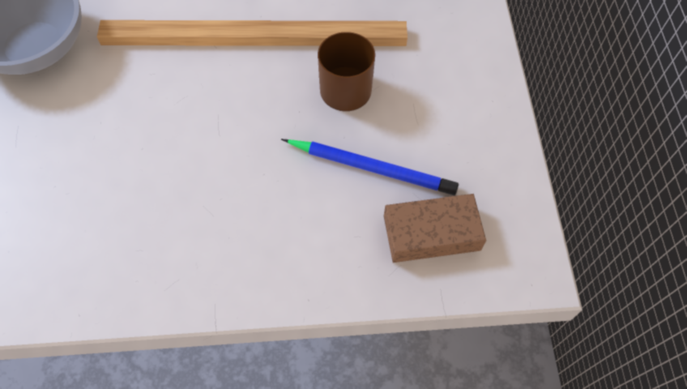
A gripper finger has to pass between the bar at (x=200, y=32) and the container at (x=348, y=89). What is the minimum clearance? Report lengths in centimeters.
2.4
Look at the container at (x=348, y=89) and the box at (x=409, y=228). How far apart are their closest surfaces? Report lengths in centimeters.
9.8
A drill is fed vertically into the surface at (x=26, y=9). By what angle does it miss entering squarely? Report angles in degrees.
41
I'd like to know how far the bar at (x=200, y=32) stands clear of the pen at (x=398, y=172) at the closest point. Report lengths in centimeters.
9.7
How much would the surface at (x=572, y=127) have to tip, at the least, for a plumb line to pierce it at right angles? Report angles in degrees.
90
